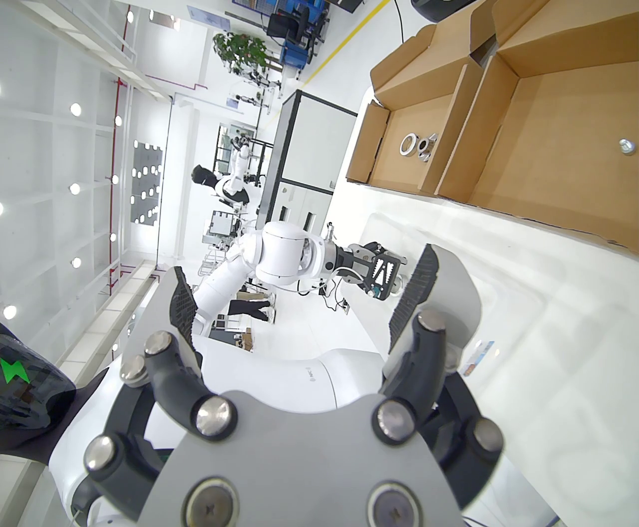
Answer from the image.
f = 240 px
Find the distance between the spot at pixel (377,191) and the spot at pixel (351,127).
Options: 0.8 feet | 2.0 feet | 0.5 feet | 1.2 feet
2.0 feet

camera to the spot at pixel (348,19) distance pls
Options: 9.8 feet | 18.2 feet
9.8 feet

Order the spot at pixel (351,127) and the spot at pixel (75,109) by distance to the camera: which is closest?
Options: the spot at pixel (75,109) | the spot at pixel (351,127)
the spot at pixel (351,127)

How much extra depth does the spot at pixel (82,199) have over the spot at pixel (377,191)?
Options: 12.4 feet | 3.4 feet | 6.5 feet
12.4 feet

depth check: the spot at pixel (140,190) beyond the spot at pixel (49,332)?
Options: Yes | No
Yes

